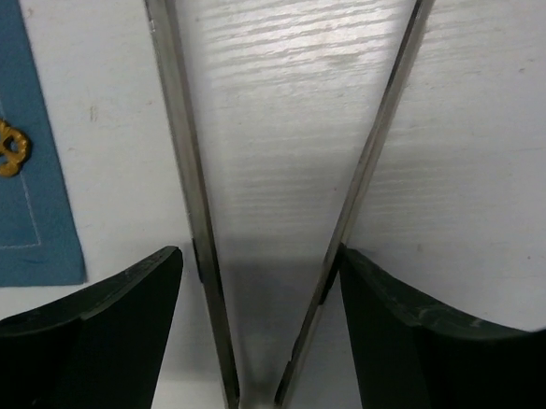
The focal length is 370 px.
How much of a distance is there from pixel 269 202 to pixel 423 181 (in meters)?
0.061

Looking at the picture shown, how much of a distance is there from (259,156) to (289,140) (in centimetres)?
1.4

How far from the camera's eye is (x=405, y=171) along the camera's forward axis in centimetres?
14.1

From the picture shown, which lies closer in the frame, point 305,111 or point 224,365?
point 305,111

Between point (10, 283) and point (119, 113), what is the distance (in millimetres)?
105

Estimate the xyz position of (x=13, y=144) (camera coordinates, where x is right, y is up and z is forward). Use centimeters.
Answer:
(-11.4, 2.7, 16.1)

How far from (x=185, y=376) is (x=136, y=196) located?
9.2 centimetres

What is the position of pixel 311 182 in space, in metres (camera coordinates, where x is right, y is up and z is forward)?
(0.015, 0.009, 0.147)

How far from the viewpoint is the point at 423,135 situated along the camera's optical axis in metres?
0.137

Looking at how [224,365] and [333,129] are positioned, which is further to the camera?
[224,365]

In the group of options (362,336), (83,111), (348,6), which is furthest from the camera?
(83,111)

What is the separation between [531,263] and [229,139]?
0.129m

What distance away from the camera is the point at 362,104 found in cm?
13.8

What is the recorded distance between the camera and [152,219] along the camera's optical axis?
160 mm

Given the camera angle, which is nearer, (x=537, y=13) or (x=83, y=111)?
(x=537, y=13)

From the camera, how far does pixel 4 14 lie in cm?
14.8

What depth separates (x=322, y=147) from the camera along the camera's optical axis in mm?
143

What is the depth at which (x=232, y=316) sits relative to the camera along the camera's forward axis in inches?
6.53

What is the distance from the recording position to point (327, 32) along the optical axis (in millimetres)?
134

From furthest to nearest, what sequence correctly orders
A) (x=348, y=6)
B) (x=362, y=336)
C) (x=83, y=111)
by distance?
1. (x=83, y=111)
2. (x=348, y=6)
3. (x=362, y=336)

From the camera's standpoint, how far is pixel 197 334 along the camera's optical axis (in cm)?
17.1

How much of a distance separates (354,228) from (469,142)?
0.053 metres

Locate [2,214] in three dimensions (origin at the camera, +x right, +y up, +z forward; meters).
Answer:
(-0.127, -0.005, 0.170)
